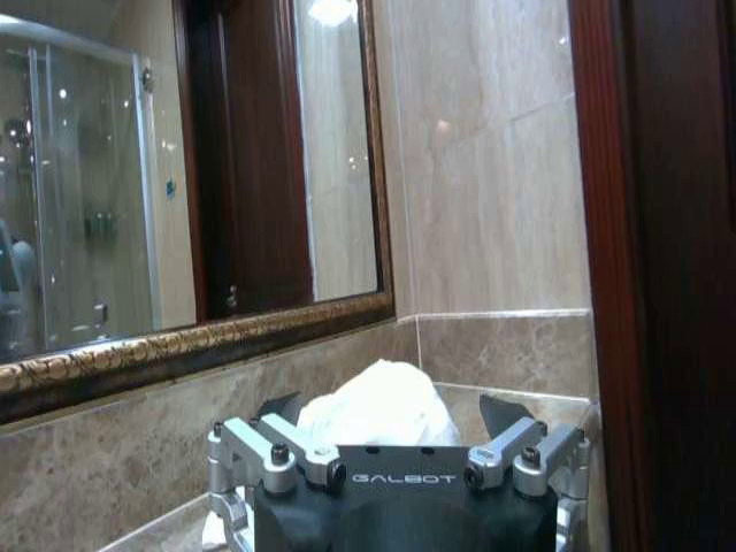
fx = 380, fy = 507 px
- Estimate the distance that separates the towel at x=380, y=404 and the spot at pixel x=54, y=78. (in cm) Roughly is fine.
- approx 198 cm
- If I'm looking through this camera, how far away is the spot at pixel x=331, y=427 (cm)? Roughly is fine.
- Its depth is about 43 cm.
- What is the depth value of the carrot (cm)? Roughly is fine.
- I'd need a view that shows the carrot, and this one doesn't.
